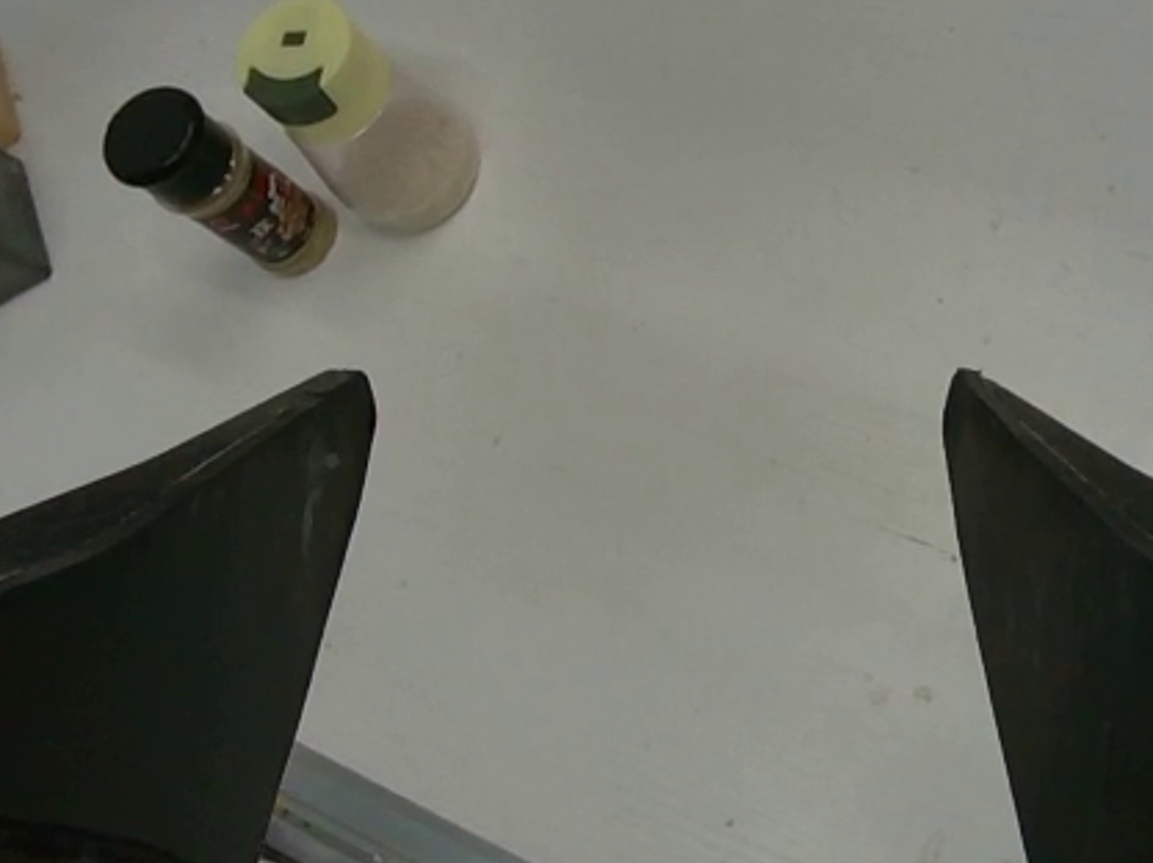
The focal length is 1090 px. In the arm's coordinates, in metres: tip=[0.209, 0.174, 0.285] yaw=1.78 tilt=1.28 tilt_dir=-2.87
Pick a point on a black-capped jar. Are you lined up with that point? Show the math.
Black-capped jar: at (167, 153)
Going straight down, the gripper lands at: (834, 606)
Offset right in the picture ≈ -0.226 m
Offset up in the picture ≈ 0.150 m
Picture right, in the arm's axes = (cos(yaw), sin(yaw)) = (cos(1.78), sin(1.78)) = (-0.208, 0.978)
Picture up, in the arm's axes = (-sin(yaw), cos(yaw)) = (-0.978, -0.208)
Move = offset right × picture right + offset up × picture up = -0.226 × (-0.208, 0.978) + 0.150 × (-0.978, -0.208) = (-0.100, -0.252) m
Goal = tip + move = (0.209, 0.174) + (-0.100, -0.252) = (0.109, -0.078) m
Distance to move = √((-0.100)² + (-0.252)²) = 0.271 m
Lined up (within 0.02 m)? 0.271 ≥ 0.02, so no
